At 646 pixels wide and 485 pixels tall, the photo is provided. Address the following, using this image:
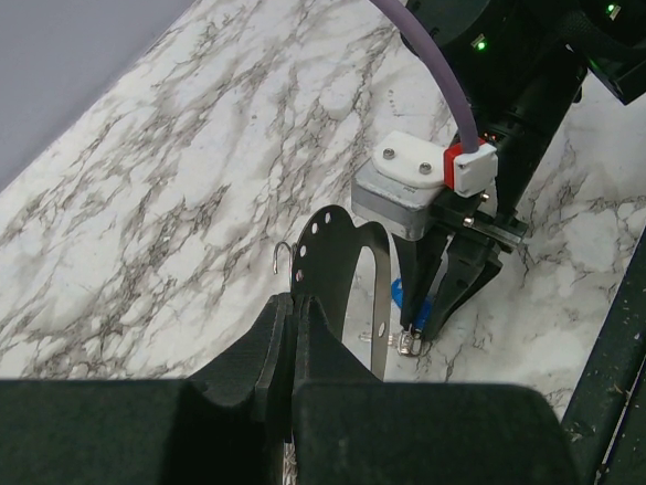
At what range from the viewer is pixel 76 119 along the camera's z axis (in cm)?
64.4

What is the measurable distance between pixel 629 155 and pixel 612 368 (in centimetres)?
19.1

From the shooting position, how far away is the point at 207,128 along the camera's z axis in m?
0.55

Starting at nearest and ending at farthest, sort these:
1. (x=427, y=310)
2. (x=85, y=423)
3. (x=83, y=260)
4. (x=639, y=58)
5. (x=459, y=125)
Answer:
(x=85, y=423) → (x=459, y=125) → (x=639, y=58) → (x=427, y=310) → (x=83, y=260)

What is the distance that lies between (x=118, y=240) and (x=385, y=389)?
514 mm

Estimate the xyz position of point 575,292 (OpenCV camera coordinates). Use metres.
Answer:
(0.195, 0.038, 0.333)

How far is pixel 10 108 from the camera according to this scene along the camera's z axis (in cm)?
58.2

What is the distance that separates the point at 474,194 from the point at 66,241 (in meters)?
0.48

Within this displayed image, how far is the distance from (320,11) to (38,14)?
14.91 inches

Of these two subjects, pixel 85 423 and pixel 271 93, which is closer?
pixel 85 423

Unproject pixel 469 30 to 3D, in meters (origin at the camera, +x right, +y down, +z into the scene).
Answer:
(0.069, -0.100, 0.205)

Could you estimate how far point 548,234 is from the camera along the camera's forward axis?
362 millimetres

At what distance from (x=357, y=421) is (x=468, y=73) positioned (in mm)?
230

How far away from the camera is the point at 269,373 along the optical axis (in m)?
0.08

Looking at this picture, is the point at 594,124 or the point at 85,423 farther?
the point at 594,124

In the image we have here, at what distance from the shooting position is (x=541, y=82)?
250 millimetres

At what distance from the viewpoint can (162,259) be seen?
1.501 ft

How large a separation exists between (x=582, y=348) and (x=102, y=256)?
18.65 inches

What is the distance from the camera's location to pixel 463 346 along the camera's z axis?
334mm

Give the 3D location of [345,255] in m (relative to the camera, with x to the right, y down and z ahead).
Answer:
(0.009, 0.005, 0.172)

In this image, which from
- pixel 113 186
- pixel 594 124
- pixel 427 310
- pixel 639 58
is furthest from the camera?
pixel 113 186

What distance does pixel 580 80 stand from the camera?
10.25 inches

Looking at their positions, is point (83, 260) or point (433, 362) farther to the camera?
point (83, 260)
